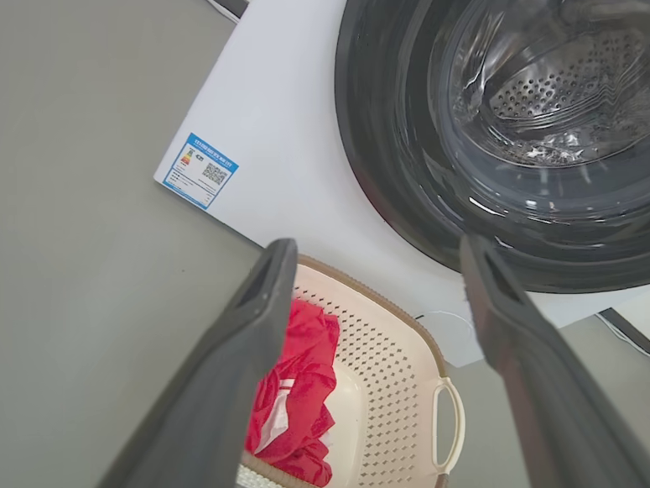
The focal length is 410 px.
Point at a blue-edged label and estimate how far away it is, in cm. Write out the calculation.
Position in the image: (200, 172)
Edge pixels: (176, 158), (222, 188)
Span in the image = sqrt((222 - 176)^2 + (188 - 158)^2) = 55 px
Real span: about 6.8 cm
Distance from the camera = focal length * real span / span in the image = 410 * 6.8 / 55 = 50.7 cm
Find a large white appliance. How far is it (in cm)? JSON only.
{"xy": [256, 164], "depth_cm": 52.2}
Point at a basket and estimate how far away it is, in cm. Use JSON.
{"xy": [394, 382], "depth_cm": 58.9}
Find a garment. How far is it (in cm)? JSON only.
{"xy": [289, 426], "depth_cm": 44.9}
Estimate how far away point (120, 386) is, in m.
0.44
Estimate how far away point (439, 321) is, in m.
0.67
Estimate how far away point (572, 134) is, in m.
0.48
